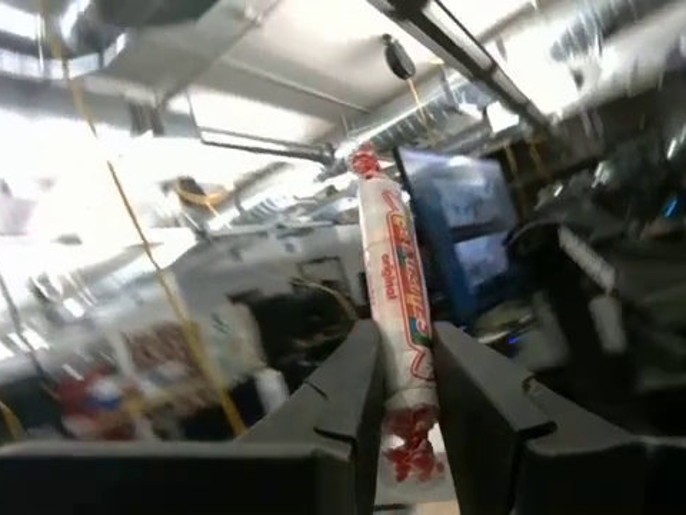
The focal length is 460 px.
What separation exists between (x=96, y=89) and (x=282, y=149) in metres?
1.697

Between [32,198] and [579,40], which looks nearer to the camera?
[32,198]

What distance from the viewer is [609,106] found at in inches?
144.36

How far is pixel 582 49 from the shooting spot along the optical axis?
3.712 meters

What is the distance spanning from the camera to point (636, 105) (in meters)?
3.544

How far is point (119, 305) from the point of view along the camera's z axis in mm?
3468

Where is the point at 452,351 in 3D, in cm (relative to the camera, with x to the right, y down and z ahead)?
(2.0, 1.7, 8.3)

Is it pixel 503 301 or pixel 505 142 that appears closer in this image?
pixel 503 301

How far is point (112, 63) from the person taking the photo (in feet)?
9.623

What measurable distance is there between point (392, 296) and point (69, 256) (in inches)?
150.15

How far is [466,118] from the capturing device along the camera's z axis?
4.257m

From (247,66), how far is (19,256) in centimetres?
202.9

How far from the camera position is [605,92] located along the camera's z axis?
144.81 inches

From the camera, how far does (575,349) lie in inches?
19.46

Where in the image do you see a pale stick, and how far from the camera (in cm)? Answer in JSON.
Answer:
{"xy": [396, 286], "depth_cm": 10.4}

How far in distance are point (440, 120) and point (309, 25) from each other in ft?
5.618

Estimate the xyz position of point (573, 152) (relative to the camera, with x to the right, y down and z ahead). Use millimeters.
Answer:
(1980, -901, 3842)

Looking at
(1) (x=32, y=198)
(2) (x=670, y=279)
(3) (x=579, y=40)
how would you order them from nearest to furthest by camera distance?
(2) (x=670, y=279), (1) (x=32, y=198), (3) (x=579, y=40)
